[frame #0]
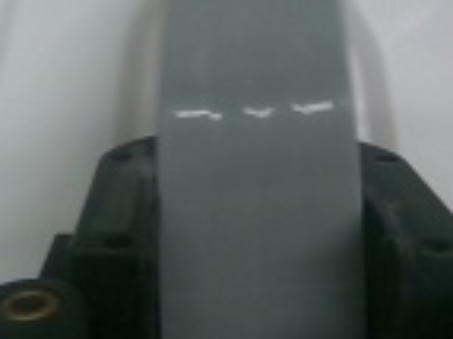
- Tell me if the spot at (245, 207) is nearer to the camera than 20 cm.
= Yes
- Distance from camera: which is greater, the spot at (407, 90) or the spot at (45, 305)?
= spot at (407, 90)
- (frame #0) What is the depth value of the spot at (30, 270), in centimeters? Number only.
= 11.4
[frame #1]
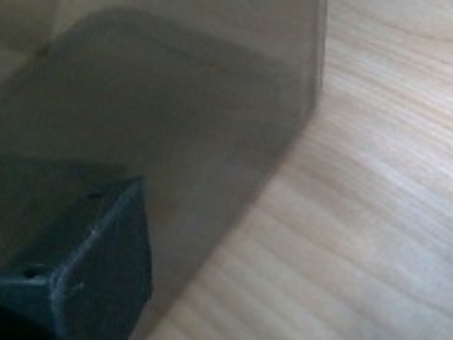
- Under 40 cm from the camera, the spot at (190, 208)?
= Yes
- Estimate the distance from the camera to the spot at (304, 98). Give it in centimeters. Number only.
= 17.5
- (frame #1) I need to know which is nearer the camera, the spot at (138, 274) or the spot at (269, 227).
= spot at (138, 274)
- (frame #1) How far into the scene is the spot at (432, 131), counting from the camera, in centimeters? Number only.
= 16.7
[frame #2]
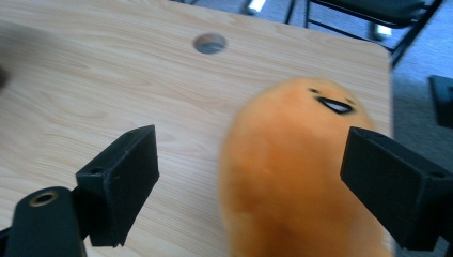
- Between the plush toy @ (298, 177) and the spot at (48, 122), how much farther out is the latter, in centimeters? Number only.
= 13.6
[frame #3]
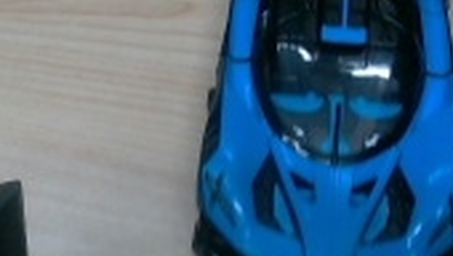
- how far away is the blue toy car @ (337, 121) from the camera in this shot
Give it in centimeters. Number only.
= 14.9
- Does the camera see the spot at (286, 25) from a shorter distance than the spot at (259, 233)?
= No
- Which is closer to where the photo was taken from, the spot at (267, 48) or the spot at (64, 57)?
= spot at (267, 48)
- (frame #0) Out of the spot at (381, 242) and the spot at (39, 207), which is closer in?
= spot at (381, 242)
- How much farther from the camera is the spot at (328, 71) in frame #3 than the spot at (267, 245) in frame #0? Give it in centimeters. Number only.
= 7.0
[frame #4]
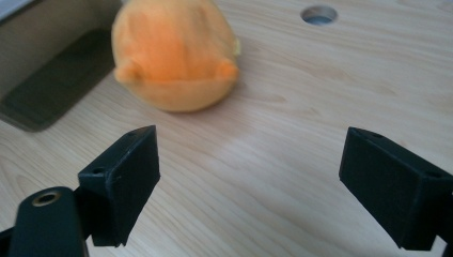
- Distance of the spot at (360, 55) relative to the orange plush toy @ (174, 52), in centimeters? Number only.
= 22.1
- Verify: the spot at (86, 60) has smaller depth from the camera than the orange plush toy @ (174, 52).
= No
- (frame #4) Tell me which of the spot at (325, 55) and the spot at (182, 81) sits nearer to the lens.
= spot at (182, 81)
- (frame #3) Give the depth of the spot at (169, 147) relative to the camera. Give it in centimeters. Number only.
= 17.2
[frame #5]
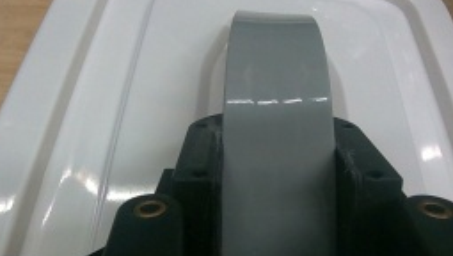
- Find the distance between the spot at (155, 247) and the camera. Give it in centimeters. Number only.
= 6.2
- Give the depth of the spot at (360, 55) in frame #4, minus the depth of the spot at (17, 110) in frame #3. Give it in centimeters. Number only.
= 9.4
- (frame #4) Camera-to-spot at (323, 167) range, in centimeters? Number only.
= 20.8
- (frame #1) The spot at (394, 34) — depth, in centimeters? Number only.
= 19.7
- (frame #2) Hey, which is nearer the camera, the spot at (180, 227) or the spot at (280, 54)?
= spot at (180, 227)
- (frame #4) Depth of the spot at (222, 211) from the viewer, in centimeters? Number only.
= 20.0
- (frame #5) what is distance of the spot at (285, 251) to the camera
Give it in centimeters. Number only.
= 8.7
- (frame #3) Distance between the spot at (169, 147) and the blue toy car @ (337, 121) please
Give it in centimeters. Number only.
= 5.1
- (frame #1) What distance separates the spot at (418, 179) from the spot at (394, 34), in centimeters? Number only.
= 6.8
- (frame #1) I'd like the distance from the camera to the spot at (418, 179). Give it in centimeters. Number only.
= 15.8
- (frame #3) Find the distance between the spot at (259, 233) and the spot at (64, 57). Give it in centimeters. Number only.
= 9.8
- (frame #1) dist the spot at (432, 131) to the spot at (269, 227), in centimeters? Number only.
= 6.4
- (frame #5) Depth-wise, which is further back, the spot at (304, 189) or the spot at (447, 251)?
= spot at (304, 189)
